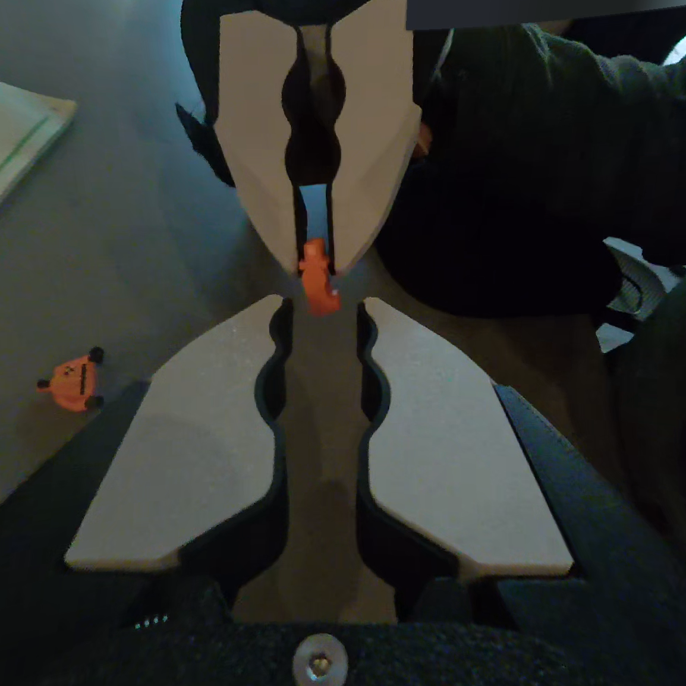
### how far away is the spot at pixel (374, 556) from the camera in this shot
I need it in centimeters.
7.5

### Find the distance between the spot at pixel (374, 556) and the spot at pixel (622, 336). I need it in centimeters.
41.5

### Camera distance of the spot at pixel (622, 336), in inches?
16.4

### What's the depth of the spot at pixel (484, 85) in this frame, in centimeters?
26.1

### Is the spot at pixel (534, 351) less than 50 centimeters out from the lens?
yep

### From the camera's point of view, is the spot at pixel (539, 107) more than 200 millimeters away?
yep

